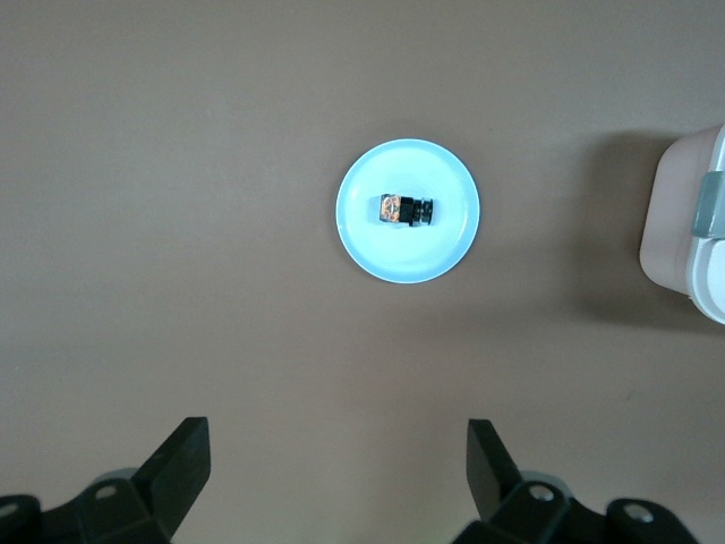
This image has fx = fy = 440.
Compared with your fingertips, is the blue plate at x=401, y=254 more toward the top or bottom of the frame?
top
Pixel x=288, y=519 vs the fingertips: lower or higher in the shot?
lower
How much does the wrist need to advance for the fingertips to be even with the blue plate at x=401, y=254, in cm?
43.4
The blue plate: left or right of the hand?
right
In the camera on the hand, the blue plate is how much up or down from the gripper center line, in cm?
up: 5.5
